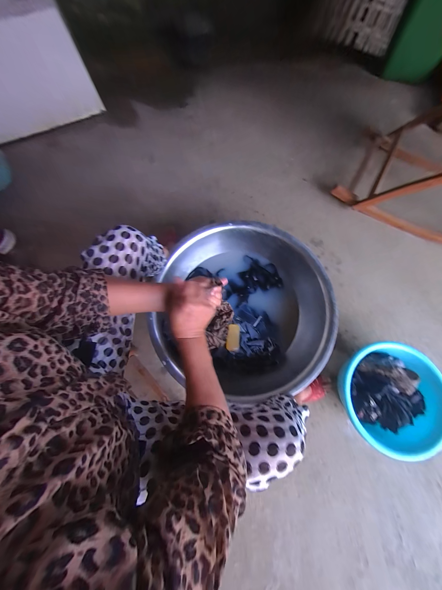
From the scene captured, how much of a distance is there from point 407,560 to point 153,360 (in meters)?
1.136

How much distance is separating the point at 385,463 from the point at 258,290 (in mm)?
799

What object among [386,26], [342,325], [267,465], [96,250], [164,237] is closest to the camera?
[267,465]

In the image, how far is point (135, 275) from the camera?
44.0 centimetres

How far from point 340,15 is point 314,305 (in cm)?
209.1

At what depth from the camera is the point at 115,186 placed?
115.3 cm

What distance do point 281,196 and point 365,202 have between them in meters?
0.400

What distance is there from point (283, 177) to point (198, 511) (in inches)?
49.31

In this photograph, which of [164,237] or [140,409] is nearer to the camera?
[140,409]

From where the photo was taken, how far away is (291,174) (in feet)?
3.384

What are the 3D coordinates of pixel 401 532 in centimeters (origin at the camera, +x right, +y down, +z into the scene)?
(64.1, 83.9, 67.6)

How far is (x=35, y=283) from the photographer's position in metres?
0.280

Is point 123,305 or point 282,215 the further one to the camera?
point 282,215

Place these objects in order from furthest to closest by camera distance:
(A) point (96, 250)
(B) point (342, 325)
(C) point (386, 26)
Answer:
1. (C) point (386, 26)
2. (B) point (342, 325)
3. (A) point (96, 250)

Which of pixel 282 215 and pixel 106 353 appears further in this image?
pixel 282 215

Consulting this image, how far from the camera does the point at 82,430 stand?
0.678 ft

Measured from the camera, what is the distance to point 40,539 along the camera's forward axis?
13.1cm

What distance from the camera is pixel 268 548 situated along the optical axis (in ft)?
2.168

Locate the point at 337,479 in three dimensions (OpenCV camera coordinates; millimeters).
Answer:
(428, 680, 702)

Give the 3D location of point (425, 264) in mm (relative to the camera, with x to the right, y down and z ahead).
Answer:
(1007, -149, 941)

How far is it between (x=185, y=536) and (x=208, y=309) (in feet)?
0.889

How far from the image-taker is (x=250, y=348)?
28.82 inches

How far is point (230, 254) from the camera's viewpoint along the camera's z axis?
33.48 inches
